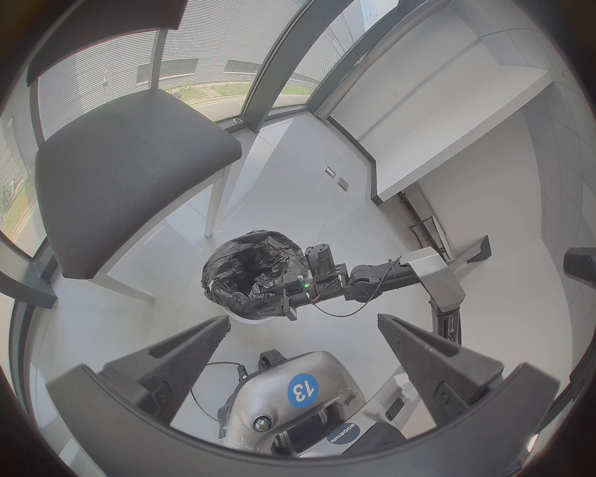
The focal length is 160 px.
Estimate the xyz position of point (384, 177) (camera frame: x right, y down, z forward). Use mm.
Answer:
(1090, -785, 1803)

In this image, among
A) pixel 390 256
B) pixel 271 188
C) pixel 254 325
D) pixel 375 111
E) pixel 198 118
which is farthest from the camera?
pixel 375 111

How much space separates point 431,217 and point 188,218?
2.687 m

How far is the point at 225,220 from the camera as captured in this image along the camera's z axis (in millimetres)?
690

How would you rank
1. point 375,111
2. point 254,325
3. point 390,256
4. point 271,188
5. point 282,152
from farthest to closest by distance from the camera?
point 375,111 > point 390,256 > point 282,152 > point 271,188 > point 254,325

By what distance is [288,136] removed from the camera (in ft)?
4.295

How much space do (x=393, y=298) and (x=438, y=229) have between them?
136.5 centimetres

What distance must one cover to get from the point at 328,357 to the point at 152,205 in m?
0.597

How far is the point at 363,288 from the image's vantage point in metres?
0.296

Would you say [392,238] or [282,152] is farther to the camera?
[392,238]

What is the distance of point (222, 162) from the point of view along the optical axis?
0.266 meters

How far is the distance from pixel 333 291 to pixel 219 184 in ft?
1.226

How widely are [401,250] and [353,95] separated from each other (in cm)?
234.2

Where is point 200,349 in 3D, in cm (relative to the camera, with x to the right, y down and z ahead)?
(-5.0, 5.7, 6.5)

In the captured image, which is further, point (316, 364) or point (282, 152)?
point (282, 152)

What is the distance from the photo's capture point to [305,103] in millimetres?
1900

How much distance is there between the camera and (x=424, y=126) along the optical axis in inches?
63.32

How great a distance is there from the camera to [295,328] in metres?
0.665

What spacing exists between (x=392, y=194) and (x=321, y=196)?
99.7cm

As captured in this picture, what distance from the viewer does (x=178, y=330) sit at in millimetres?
423

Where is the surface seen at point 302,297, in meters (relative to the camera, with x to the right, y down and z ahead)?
(0.010, 0.130, 0.345)

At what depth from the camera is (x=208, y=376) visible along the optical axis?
403mm
